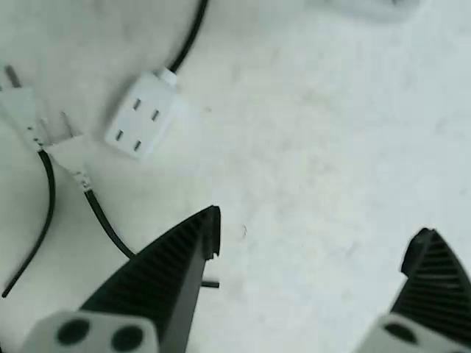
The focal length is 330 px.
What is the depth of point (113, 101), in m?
0.218
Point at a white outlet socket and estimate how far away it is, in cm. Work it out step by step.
Position in the image: (143, 113)
Edge pixels: (124, 152), (169, 69)
Size in pixels = √((169 - 124)² + (152 - 69)²) = 94 px
Real size ≈ 6.2 cm
Distance from the camera = focal length × real size / size in pixels = 330 × 6.2 / 94 = 21.8 cm
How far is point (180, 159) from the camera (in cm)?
22.9
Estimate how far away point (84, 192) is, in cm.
23.5
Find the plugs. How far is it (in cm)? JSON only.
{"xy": [26, 116], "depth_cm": 22.3}
